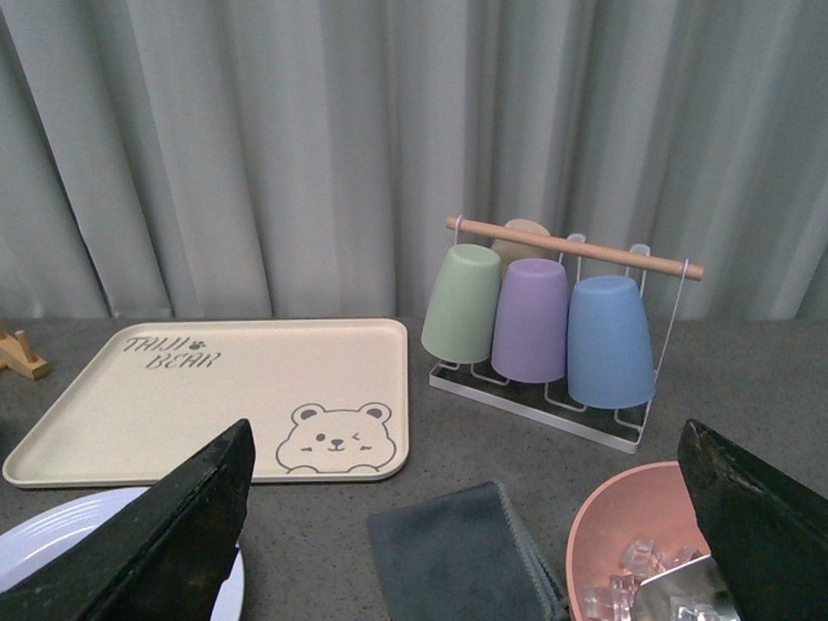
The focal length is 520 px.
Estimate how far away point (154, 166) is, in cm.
62.4
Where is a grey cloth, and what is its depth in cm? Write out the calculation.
Pixel: (458, 556)
Edges: (383, 592), (536, 548)
Size in the image = √((536 − 383)² + (592 − 548)²) = 159 px
Physical size ≈ 12.1 cm
Depth = focal length × physical size / size in the image = 520 × 12.1 / 159 = 39.6 cm
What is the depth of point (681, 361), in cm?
63.8
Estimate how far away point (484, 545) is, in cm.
40.3
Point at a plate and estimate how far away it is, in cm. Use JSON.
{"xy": [35, 542], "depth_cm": 39.0}
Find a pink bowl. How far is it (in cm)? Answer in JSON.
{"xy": [642, 503], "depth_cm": 36.2}
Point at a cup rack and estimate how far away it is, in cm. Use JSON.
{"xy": [547, 404], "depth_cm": 55.3}
